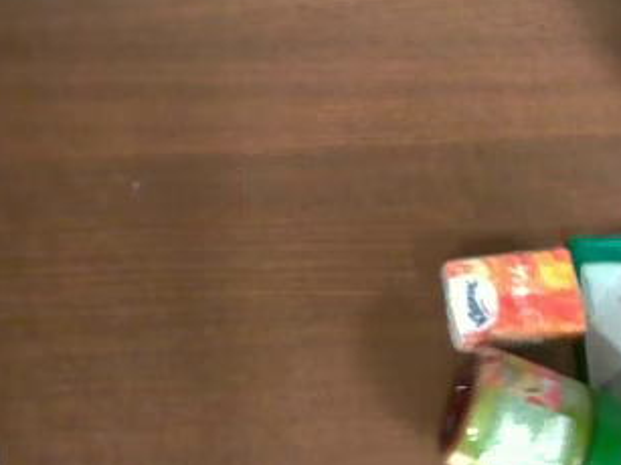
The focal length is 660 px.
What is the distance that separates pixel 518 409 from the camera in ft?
1.074

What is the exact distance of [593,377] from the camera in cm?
37.7

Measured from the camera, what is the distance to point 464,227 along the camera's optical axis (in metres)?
0.425

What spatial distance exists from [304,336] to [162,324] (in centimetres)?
8.8

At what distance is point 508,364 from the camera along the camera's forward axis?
1.119 ft

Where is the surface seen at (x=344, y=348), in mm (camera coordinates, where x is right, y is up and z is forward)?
(21, -70, 405)

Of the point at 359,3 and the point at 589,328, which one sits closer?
the point at 589,328

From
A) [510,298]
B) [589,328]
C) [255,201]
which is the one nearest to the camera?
[510,298]

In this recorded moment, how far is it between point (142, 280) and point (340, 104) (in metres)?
0.177

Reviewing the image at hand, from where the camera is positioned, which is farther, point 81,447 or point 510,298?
point 81,447

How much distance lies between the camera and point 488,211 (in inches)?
16.86

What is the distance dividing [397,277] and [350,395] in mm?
77

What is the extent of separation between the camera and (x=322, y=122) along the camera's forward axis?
0.450m

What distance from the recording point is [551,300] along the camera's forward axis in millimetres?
349

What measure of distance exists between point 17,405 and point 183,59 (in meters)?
0.251

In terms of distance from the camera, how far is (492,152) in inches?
17.32

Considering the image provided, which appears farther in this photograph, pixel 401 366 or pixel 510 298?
pixel 401 366

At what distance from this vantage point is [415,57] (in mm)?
462

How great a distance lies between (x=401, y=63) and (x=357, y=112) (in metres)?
0.050

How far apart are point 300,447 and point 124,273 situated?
0.503ft

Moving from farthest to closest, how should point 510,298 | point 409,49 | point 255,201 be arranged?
point 409,49, point 255,201, point 510,298

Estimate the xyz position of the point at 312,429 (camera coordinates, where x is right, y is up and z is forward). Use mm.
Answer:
(1, -115, 392)

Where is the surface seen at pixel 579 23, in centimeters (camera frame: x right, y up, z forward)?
(19.6, 15.3, 46.7)
